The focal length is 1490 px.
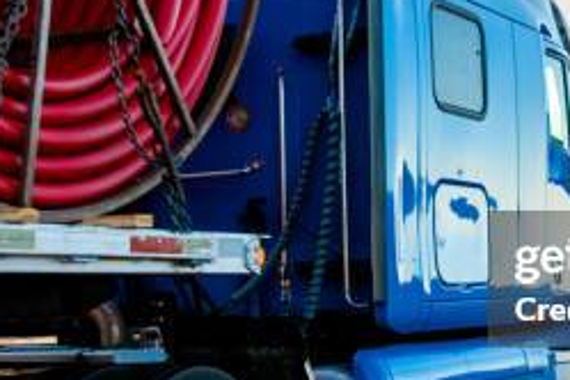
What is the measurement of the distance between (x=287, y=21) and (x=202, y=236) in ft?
6.68

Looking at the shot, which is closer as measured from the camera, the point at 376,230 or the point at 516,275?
the point at 376,230

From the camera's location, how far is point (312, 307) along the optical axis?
20.9 ft

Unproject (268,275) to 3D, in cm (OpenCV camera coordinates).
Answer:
(-7, 37, 653)

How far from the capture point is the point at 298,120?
6.73m

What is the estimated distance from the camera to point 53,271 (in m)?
4.31

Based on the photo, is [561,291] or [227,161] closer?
[227,161]

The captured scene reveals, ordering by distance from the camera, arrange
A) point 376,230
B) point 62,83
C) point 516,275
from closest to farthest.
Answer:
1. point 62,83
2. point 376,230
3. point 516,275

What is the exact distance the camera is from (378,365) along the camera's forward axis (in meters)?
6.20

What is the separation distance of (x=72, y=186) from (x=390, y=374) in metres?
1.82

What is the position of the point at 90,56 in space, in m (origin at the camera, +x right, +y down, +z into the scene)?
(-0.71, -0.49, 5.45)

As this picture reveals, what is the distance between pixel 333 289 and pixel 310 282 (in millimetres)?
146

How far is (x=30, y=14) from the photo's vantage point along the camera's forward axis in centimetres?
539

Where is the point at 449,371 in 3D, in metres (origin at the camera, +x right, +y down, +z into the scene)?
(0.74, 0.81, 6.65)

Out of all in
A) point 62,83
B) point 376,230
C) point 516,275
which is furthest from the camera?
point 516,275

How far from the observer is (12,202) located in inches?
184

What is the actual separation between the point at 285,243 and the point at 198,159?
2.26ft

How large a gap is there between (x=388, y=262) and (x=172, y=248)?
1714 millimetres

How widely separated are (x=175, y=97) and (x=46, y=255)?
1.30m

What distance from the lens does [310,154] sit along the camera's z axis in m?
6.53

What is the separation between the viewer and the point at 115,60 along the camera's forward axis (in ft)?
17.2

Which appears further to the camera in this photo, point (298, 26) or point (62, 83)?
point (298, 26)

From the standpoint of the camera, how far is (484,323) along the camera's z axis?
24.0ft
